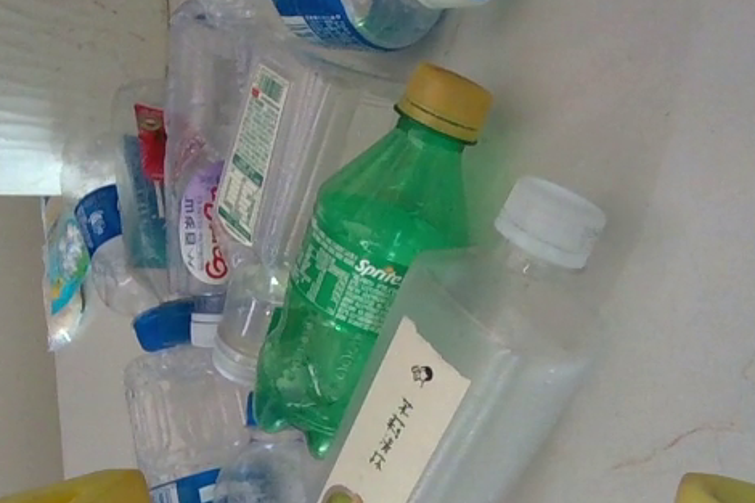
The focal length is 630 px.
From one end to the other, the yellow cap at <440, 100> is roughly 2.9 cm.
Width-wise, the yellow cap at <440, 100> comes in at 1.9 cm.
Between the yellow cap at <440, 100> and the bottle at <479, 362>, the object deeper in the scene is the yellow cap.
